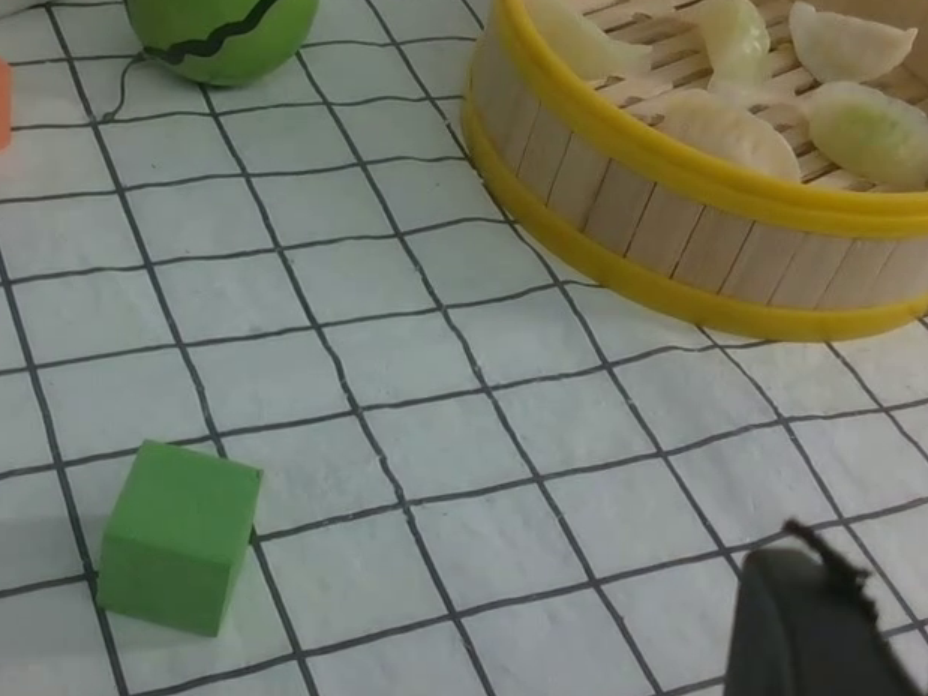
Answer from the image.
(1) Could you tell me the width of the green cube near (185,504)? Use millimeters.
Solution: 36 mm
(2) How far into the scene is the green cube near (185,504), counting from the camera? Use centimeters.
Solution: 36.1 cm
